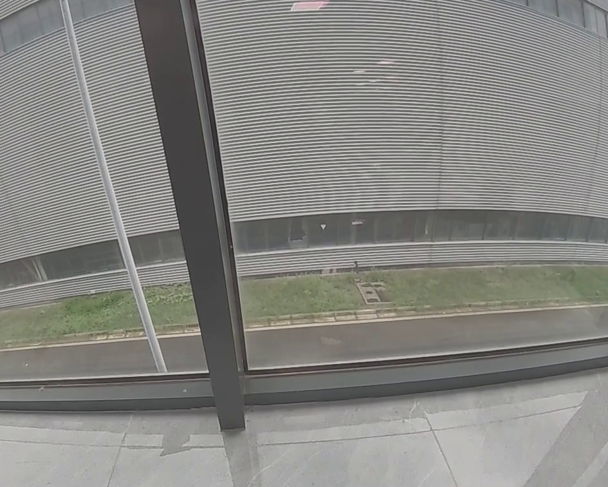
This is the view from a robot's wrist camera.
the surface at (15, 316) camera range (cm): 66.9
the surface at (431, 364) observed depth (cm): 90.1
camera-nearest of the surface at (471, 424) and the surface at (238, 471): surface at (238, 471)
